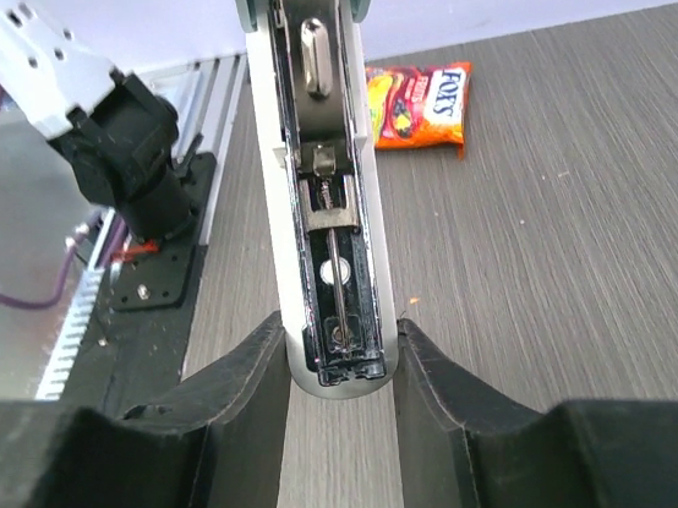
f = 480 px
Seen from the camera, of point column 421, row 219 and point column 461, row 331 the further one is point column 421, row 219.
Of point column 503, row 460 and point column 461, row 304, the camera is closer to point column 503, row 460.
The distance separating point column 421, row 219 and point column 461, row 331 is roughly 11.5 centimetres.
The camera depth at point column 184, row 184 is 51.0 centimetres.
